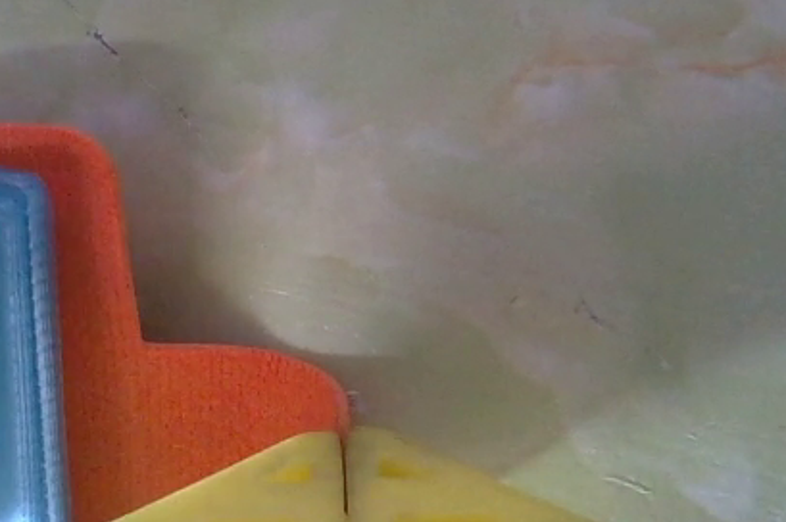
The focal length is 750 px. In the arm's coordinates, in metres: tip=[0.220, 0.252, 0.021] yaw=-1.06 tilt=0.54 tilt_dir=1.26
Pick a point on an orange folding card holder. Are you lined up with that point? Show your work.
Orange folding card holder: pixel (160, 415)
Spot straight below the gripper: (372, 439)
Error right in the picture: about -0.026 m
Error up in the picture: about 0.004 m
Picture right, in the arm's axes = (cos(yaw), sin(yaw)) = (cos(-1.06), sin(-1.06)) = (0.489, -0.872)
Picture up, in the arm's axes = (-sin(yaw), cos(yaw)) = (0.872, 0.489)
Move = error right * picture right + error up * picture up = -0.026 * (0.489, -0.872) + 0.004 * (0.872, 0.489) = (-0.009, 0.025) m
Target = tip + move = (0.220, 0.252) + (-0.009, 0.025) = (0.211, 0.277) m
Distance to move = sqrt((-0.009)^2 + 0.025^2) = 0.027 m
Lined up (within 0.02 m)? 0.027 >= 0.02, so no
